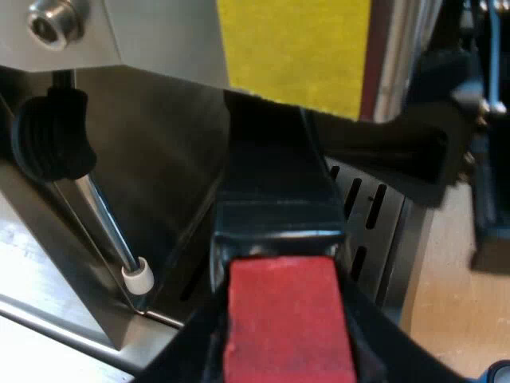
Comparing how far the steam wand @ (x=107, y=223) and the black knob @ (x=48, y=136) are from the camera, the nearer is the black knob.
The segment joining the yellow label @ (x=295, y=48) and the black knob @ (x=48, y=136) has a length of 98 mm.
To fit around the black knob @ (x=48, y=136), the fingers should spread 22 mm.
The yellow label @ (x=295, y=48) appears at a camera distance of 79 mm.
